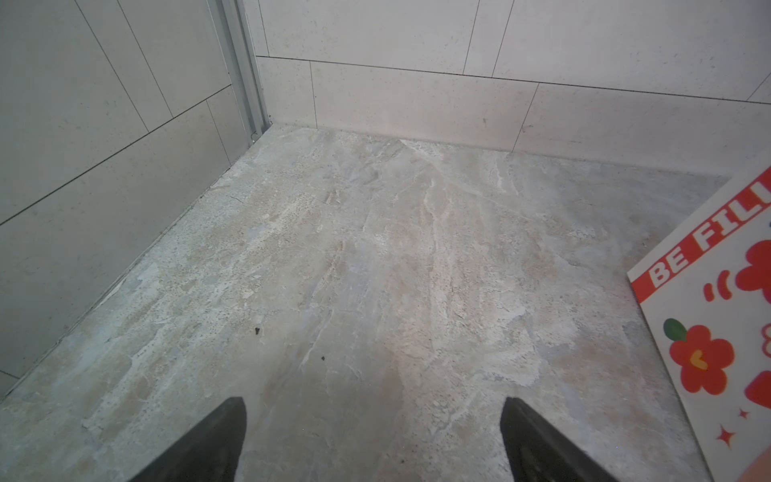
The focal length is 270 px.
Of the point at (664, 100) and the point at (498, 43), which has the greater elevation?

the point at (498, 43)

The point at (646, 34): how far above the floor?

approx. 12 centimeters

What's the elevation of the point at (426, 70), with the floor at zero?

approx. 7 centimeters

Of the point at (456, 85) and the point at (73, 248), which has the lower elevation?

the point at (73, 248)

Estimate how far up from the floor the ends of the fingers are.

approx. 7 centimeters

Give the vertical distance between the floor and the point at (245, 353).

approx. 0 centimeters

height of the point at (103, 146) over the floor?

approx. 5 centimeters

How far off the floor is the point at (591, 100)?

approx. 5 centimeters

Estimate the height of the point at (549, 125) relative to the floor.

approx. 2 centimeters

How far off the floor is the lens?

approx. 17 centimeters

